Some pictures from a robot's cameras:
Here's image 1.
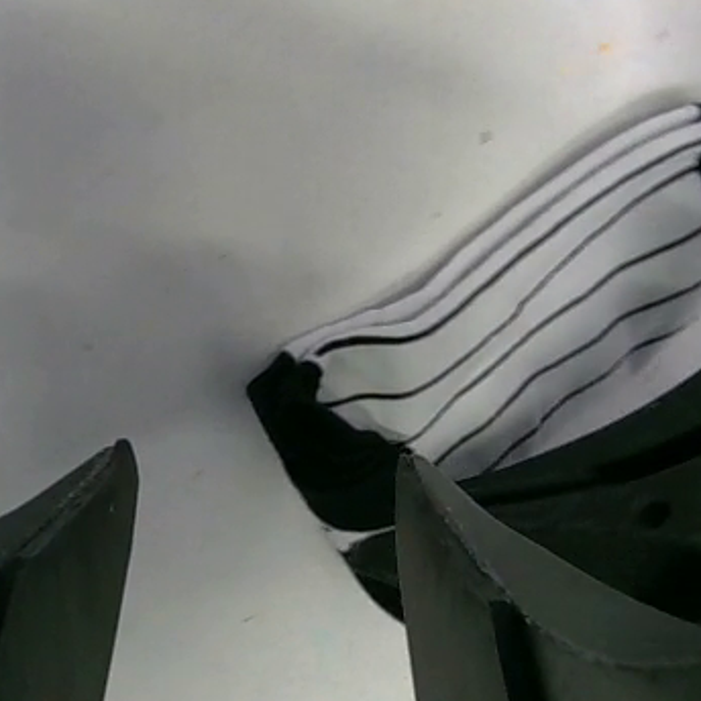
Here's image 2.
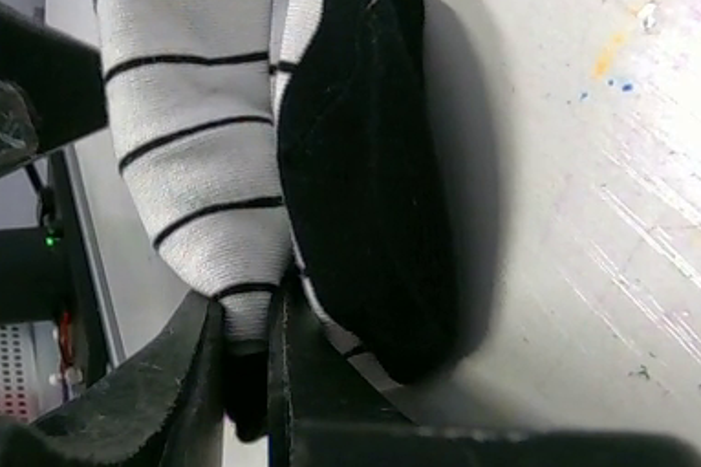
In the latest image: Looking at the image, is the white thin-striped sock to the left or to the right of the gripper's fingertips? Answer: left
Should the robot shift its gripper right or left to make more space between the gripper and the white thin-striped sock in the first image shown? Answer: left
